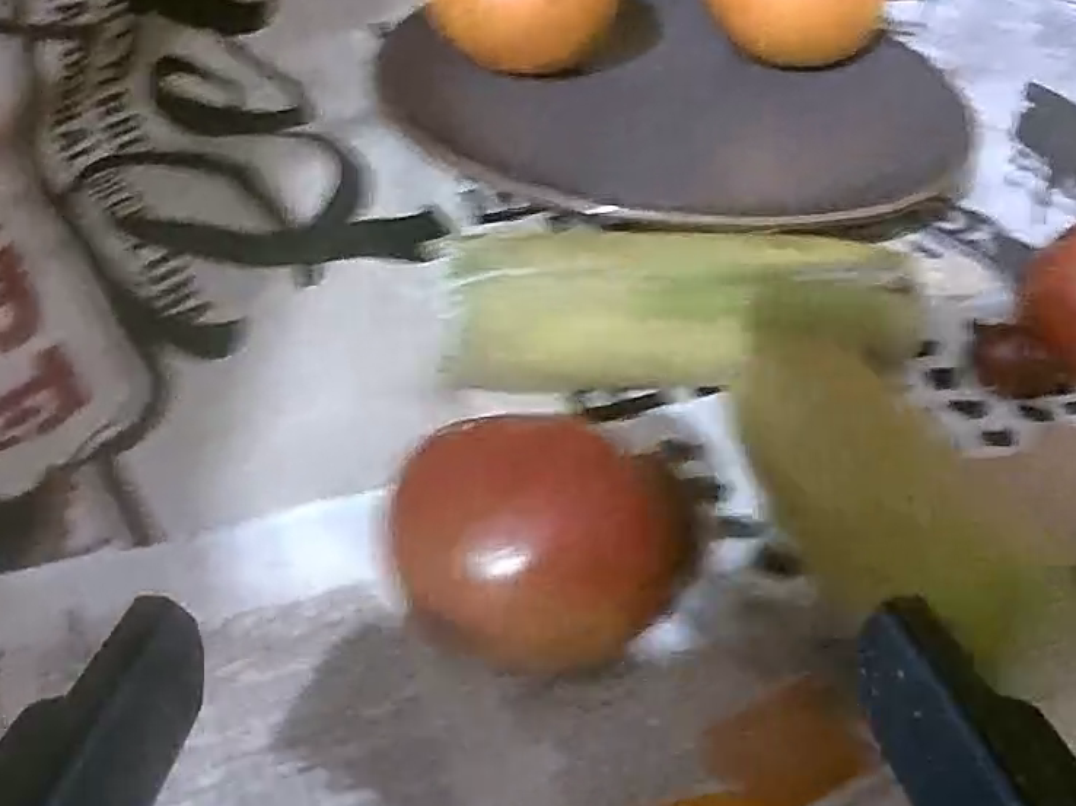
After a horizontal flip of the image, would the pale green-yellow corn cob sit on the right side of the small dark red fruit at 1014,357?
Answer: yes
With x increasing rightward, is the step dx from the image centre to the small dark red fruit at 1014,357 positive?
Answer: yes
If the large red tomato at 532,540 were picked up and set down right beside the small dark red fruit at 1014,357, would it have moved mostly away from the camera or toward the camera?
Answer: away from the camera
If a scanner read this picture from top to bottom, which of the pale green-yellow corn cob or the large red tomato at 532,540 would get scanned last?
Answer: the large red tomato
